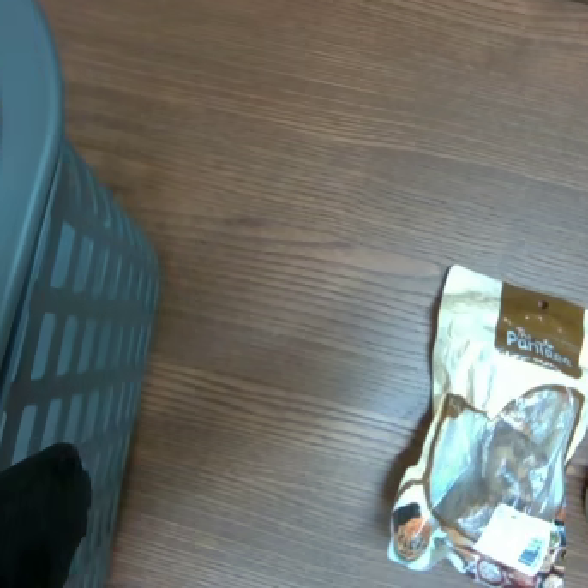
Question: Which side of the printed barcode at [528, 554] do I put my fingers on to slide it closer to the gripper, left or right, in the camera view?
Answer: right

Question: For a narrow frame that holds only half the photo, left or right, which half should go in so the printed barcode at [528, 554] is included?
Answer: right

